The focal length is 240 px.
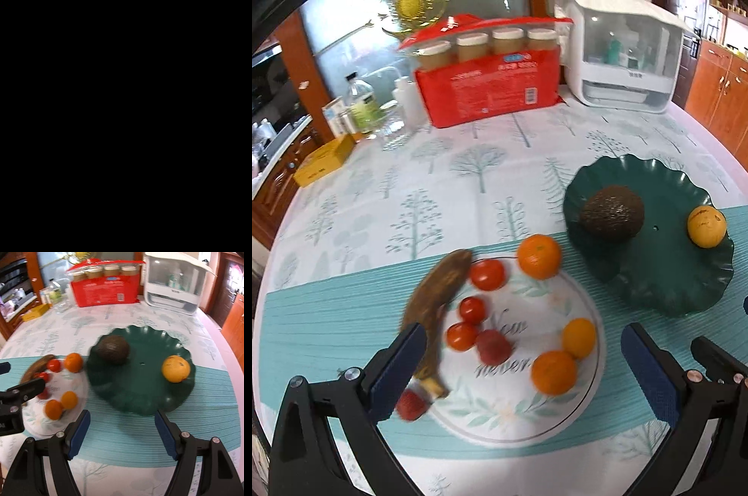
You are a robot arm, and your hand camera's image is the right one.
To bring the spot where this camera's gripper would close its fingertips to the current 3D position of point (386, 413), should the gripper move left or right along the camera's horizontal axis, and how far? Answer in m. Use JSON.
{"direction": "left", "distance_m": 0.056}

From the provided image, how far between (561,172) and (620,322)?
22.4 cm

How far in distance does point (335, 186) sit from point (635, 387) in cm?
61.3

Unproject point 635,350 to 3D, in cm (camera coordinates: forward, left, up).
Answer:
(8.4, -5.9, -4.5)

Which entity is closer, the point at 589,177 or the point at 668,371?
the point at 668,371

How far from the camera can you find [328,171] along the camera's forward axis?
0.46m

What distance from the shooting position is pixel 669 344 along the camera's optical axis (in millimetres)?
178

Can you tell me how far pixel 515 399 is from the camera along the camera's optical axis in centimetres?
18.1

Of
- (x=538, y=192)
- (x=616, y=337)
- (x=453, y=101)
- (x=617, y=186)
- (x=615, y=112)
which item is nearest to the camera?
(x=616, y=337)

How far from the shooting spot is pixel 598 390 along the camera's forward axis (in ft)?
0.57

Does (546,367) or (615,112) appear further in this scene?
(615,112)

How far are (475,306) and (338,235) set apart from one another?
28.8cm

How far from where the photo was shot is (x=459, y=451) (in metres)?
0.16

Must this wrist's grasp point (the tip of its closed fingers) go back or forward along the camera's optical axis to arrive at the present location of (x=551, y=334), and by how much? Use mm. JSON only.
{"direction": "forward", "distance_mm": 81}

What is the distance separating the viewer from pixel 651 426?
139mm

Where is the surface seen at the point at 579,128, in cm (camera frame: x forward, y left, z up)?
(38.4, -14.5, 22.7)

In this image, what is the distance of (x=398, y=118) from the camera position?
1.340 feet

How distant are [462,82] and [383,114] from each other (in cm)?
24.5

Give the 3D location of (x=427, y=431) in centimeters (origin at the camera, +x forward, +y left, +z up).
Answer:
(17.1, 7.7, -17.8)

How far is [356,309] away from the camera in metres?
0.25

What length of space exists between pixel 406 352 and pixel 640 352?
101 millimetres

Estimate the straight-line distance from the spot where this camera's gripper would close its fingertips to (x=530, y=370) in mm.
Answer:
99

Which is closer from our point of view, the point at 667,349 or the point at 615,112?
the point at 667,349

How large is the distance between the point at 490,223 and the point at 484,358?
162 mm

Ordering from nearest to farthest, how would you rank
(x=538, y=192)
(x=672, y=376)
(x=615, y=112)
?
(x=672, y=376)
(x=538, y=192)
(x=615, y=112)

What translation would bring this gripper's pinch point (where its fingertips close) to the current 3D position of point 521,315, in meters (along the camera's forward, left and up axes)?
(0.096, -0.009, -0.026)

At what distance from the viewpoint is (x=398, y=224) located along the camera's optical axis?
0.32 meters
